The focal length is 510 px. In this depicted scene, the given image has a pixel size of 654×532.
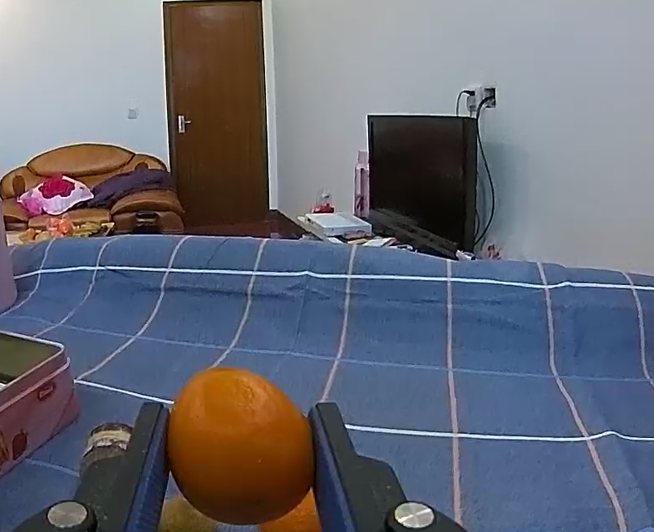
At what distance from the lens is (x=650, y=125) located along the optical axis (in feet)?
3.430

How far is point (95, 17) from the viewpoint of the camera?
3.704 m

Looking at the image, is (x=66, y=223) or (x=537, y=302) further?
(x=66, y=223)

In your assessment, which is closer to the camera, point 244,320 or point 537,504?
point 537,504

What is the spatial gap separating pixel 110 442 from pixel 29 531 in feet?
0.610

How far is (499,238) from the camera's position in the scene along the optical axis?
171.1 centimetres

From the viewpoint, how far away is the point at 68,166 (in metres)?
3.569

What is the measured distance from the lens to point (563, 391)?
34.6 cm

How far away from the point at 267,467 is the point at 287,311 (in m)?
0.346

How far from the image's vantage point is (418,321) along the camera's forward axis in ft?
1.397

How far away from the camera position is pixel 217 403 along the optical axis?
0.106 meters

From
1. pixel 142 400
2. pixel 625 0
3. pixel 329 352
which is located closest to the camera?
pixel 142 400

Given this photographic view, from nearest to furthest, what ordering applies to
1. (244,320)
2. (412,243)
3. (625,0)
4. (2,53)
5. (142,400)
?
(142,400), (244,320), (625,0), (412,243), (2,53)

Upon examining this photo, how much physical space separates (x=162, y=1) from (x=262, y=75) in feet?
3.702

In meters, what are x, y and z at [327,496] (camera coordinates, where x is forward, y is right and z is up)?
(0.092, 0.001, -0.044)

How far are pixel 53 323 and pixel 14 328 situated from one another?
41 millimetres

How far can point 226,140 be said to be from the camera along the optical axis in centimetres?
439.4

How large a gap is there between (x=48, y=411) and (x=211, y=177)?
4326mm

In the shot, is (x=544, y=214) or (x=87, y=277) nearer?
(x=87, y=277)

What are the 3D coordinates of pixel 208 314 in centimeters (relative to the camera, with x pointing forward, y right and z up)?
(45.2, -10.7, -4.4)

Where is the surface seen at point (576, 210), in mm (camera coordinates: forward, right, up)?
(1346, 726, 160)

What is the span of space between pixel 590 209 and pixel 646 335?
104.3 cm

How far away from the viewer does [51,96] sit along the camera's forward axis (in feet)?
12.203
